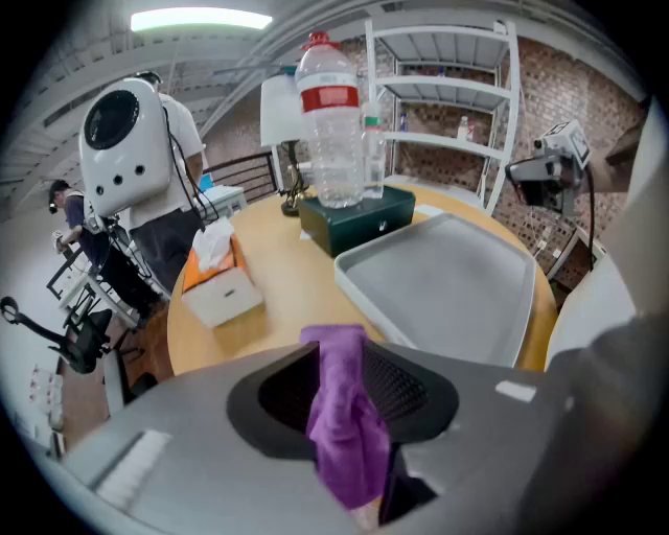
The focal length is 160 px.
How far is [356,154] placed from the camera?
0.25m

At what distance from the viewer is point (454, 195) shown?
40.71 inches

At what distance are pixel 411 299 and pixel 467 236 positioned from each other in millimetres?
265

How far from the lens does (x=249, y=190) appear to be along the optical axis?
2.97 m

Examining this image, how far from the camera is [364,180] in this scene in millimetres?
325

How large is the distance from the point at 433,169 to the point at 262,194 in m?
3.15

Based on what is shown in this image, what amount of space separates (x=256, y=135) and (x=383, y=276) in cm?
377.1

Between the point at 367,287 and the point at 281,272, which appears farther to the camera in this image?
the point at 281,272

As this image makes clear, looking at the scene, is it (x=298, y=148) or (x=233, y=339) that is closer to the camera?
(x=233, y=339)

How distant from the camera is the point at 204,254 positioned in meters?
0.19

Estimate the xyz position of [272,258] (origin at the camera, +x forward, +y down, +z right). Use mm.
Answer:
(307, -12, -132)

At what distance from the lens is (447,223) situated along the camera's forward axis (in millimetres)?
362

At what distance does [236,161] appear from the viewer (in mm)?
2040

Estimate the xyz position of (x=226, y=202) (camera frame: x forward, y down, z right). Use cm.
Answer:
(87.0, -41.1, -72.8)

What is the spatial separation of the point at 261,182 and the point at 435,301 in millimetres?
3681

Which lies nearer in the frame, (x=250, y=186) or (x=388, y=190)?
(x=388, y=190)

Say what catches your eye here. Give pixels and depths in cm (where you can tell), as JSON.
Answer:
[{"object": "tray", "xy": [450, 281], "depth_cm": 22.1}, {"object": "cloth", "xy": [340, 413]}]

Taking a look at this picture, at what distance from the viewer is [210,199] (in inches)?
32.53
